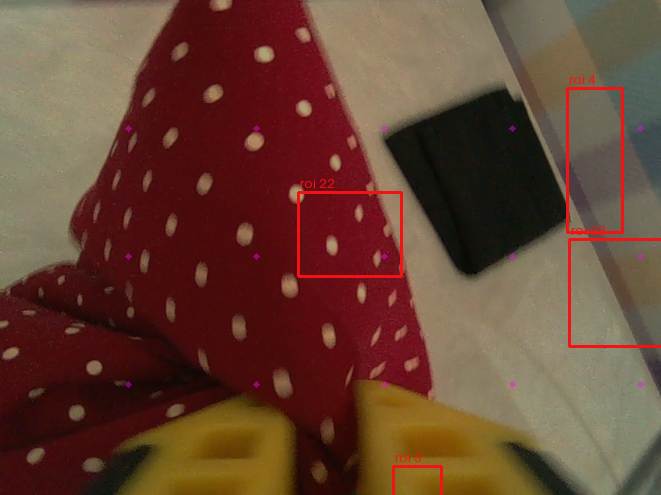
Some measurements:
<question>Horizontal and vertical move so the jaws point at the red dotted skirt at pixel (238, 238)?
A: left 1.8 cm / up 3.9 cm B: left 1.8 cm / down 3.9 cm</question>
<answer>A</answer>
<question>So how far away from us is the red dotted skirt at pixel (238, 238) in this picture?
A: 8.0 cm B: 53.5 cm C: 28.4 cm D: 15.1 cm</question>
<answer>A</answer>
